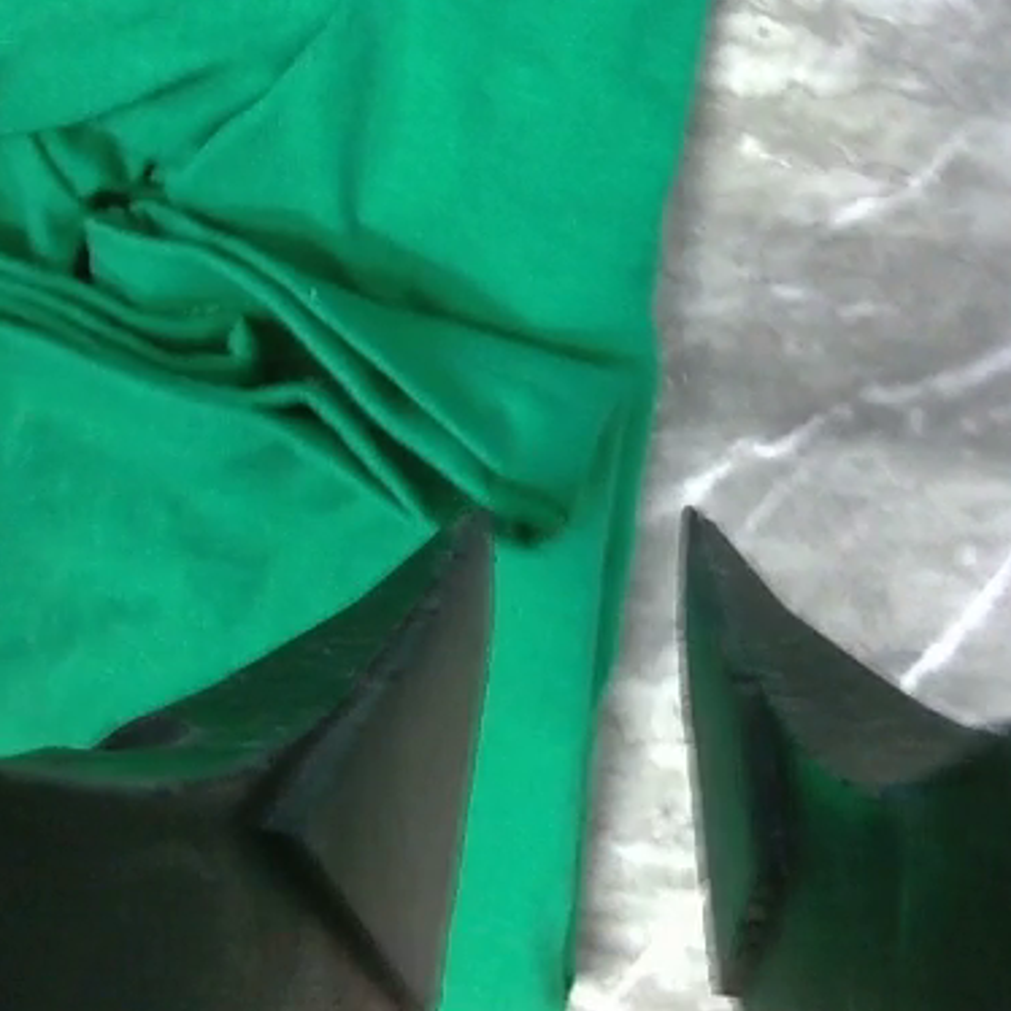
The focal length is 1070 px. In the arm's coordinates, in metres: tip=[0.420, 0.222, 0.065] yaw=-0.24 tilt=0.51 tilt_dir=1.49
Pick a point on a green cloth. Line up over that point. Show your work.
Green cloth: at (209, 122)
Where the gripper would land: (605, 452)
Gap right in the picture ~ -0.059 m
Gap up in the picture ~ 0.053 m
Picture right, in the arm's axes = (cos(yaw), sin(yaw)) = (cos(-0.24), sin(-0.24)) = (0.971, -0.238)
Picture up, in the arm's axes = (-sin(yaw), cos(yaw)) = (0.238, 0.971)
Move = gap right * picture right + gap up * picture up = -0.059 * (0.971, -0.238) + 0.053 * (0.238, 0.971) = (-0.045, 0.066) m
New position = tip + move = (0.420, 0.222) + (-0.045, 0.066) = (0.375, 0.288) m
Length of the move = sqrt((-0.045)**2 + 0.066**2) = 0.080 m
Lined up before moving (within 0.02 m)? 0.080 >= 0.02, so no
